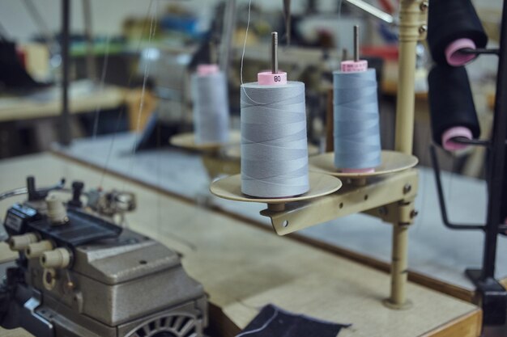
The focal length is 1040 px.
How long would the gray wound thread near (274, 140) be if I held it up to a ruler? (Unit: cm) 10.5 cm.
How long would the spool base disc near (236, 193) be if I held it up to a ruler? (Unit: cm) 12.7 cm.
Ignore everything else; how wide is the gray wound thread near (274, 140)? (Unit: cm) 6.1 cm.
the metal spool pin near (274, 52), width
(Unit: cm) 0.5 cm.
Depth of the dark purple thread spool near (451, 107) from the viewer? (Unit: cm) 113.8 cm.
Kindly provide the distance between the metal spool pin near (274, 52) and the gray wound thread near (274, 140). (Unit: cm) 8.1 cm.
